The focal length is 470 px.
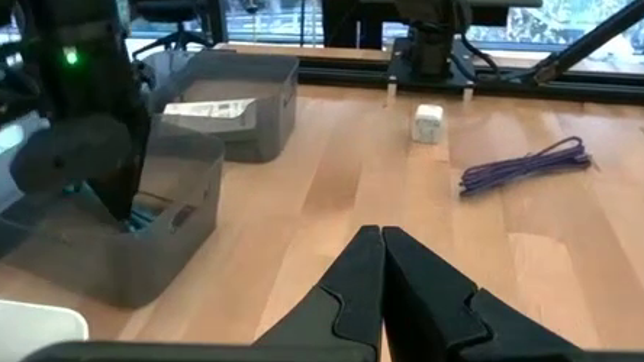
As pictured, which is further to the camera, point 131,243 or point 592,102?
point 592,102

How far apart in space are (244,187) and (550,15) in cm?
341.4

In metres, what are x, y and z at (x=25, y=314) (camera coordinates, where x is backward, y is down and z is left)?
(-0.248, 0.071, 0.157)

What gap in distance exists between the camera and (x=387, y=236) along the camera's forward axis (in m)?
0.100

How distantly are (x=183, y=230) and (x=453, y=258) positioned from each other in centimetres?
21.8

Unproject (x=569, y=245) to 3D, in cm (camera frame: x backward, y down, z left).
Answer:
(-40.1, 5.5, -21.2)

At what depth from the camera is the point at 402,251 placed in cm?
9.1

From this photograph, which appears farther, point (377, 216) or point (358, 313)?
point (377, 216)

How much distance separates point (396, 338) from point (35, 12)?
0.304m

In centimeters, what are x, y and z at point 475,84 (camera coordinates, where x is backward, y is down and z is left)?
(-65.2, -13.5, -21.4)

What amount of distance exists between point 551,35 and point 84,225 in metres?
3.586

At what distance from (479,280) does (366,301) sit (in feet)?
1.070

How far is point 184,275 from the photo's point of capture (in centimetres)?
37.6

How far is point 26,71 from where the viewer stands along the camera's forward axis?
0.302 meters

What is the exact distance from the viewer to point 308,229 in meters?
0.425

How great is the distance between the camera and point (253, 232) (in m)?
0.422

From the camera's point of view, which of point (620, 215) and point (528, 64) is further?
point (528, 64)

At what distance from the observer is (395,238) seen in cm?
9.9

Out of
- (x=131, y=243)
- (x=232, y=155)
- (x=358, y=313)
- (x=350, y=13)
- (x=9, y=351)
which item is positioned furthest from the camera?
(x=350, y=13)

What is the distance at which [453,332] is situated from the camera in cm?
6.1

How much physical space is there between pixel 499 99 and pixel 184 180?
0.441 meters

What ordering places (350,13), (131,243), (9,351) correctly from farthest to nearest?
(350,13), (131,243), (9,351)

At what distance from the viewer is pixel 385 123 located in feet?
1.959
